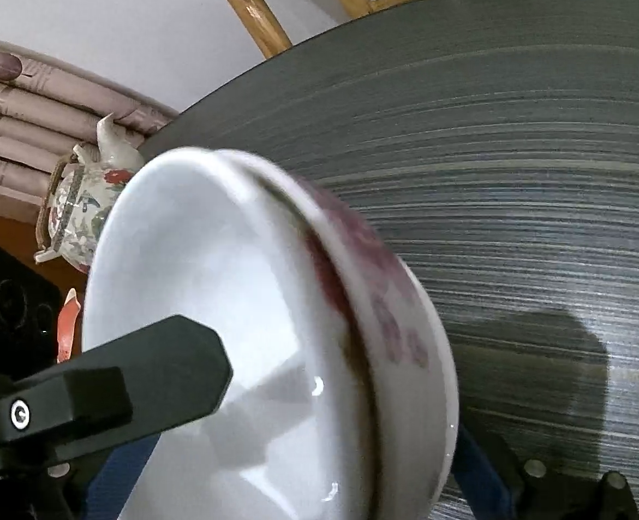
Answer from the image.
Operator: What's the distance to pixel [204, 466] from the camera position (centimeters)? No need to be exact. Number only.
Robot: 11
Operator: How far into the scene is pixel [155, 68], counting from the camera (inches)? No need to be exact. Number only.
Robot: 25
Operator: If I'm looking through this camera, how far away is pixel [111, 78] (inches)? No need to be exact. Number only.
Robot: 26
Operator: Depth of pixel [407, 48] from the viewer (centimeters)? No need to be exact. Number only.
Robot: 18
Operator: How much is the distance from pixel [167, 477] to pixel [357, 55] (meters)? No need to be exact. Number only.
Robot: 0.26
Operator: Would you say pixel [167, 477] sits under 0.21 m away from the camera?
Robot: Yes
